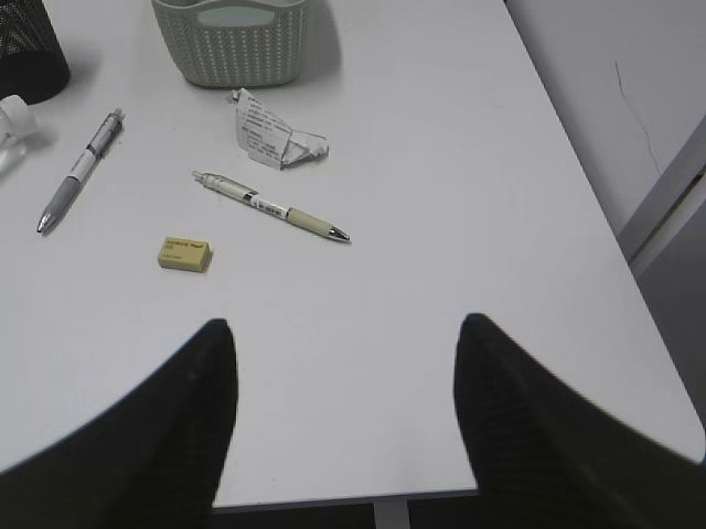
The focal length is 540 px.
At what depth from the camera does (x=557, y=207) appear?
0.463 m

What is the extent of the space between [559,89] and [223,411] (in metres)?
0.581

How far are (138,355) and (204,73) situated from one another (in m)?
0.280

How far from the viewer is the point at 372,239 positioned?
43.0cm

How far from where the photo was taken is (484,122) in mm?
526

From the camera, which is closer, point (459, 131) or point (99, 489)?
point (99, 489)

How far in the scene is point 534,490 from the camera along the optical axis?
79 mm

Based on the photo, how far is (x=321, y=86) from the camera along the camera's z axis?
1.791ft

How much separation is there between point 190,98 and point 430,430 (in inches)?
14.77

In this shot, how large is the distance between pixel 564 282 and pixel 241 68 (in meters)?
0.343

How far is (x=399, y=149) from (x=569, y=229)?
16.3 cm

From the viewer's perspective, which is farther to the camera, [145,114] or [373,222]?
[145,114]

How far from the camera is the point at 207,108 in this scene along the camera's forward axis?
1.686 ft

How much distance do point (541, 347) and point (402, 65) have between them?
0.336 m

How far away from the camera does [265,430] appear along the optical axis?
13.12 inches

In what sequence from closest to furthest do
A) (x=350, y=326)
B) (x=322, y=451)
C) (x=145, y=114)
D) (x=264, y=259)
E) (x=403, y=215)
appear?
(x=322, y=451), (x=350, y=326), (x=264, y=259), (x=403, y=215), (x=145, y=114)

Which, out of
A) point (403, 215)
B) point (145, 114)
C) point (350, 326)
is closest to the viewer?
point (350, 326)

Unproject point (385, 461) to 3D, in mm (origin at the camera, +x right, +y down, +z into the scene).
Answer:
(18, 130, 326)

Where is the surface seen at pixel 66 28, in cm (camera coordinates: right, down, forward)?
(-30.6, -22.9, 57.8)

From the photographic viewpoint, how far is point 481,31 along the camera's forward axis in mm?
624

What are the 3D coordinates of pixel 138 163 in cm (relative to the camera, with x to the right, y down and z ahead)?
(-18.5, -6.9, 46.5)

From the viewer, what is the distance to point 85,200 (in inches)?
17.21
